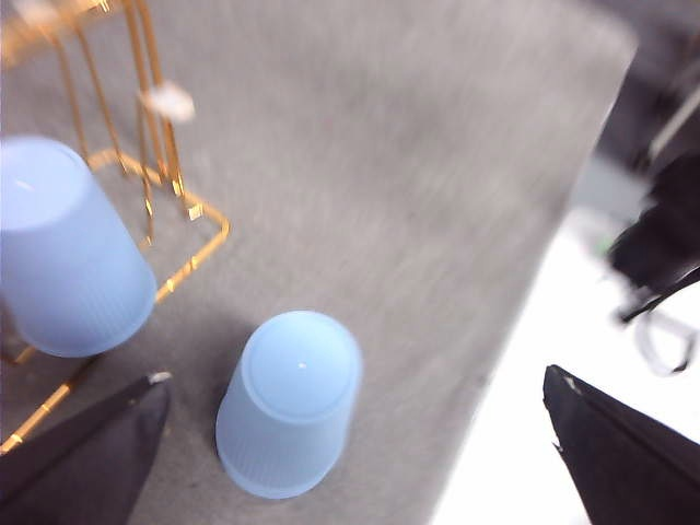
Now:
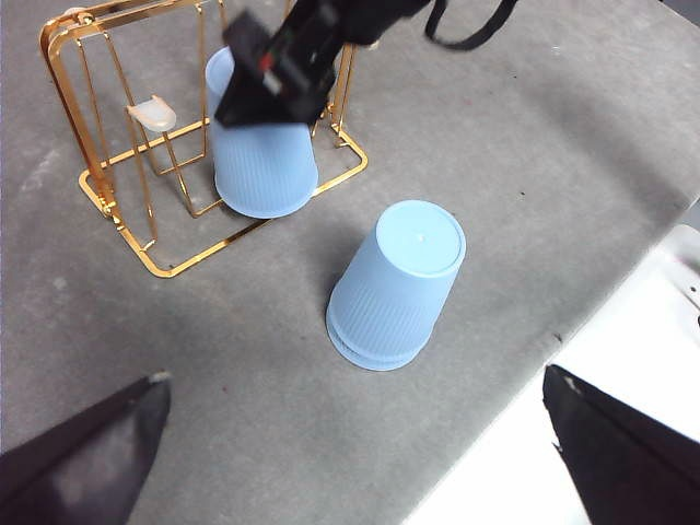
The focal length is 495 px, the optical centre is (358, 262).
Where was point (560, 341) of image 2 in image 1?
[485, 383]
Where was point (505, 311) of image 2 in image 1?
[422, 366]
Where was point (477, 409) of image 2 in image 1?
[417, 501]
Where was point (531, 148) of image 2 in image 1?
[408, 161]
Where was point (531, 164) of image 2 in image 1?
[412, 180]
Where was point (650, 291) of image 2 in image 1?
[561, 295]
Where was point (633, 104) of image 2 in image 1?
[500, 84]
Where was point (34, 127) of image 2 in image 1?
out of view
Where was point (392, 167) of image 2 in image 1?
[259, 225]
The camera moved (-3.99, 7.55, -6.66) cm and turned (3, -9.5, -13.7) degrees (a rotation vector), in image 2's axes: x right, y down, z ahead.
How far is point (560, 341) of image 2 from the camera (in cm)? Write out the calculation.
Same point in image 1: (485, 383)
Lens distortion: small
Corrected for the turn = (485, 383) rotated by (-3, 9.5, 13.7) degrees = (541, 457)
Parallax in y = 457 - 341 = 116 px
Pixels from centre = 457 - 262 = 195 px
Depth = (focal length * move down - pixels from centre * move ahead) / parallax = (495 * 7.55 - 195 * (-6.66)) / 116 = (3737.25 - (-1298.7)) / 116 = 5035.95 / 116 = 43.4 cm
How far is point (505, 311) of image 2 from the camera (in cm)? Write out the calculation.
Same point in image 1: (422, 366)
Lens distortion: small
Corrected for the turn = (422, 366) rotated by (-3, 9.5, 13.7) degrees = (477, 420)
Parallax in y = 420 - 311 = 109 px
Pixels from centre = 420 - 262 = 158 px
Depth = (focal length * move down - pixels from centre * move ahead) / parallax = (495 * 7.55 - 158 * (-6.66)) / 109 = (3737.25 - (-1052.28)) / 109 = 4789.53 / 109 = 43.9 cm
